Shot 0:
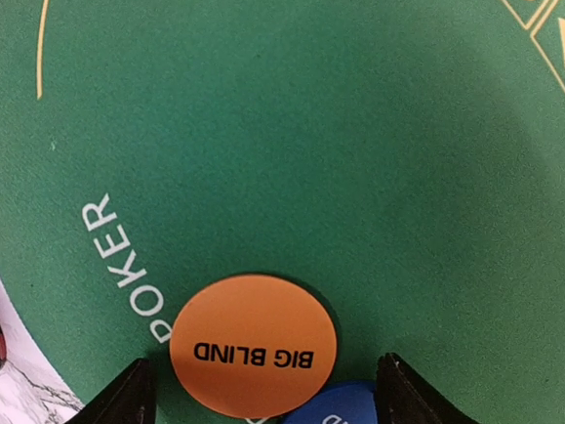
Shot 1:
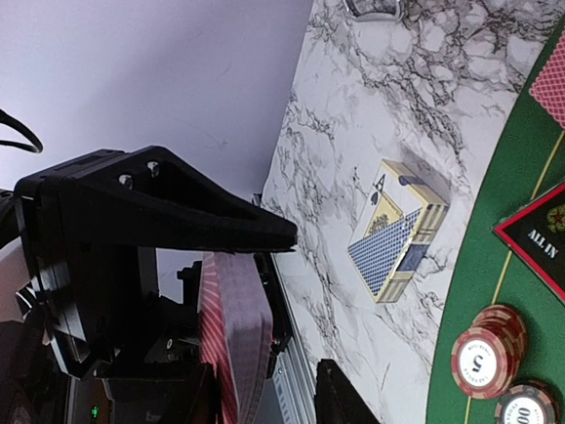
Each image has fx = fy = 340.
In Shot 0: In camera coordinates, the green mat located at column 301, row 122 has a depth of nine centimetres.
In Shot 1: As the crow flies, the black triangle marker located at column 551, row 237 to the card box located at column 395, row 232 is twelve centimetres.
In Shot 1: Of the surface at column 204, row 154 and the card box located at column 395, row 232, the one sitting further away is the surface at column 204, row 154.
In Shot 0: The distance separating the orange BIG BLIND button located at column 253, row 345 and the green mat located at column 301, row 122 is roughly six centimetres.
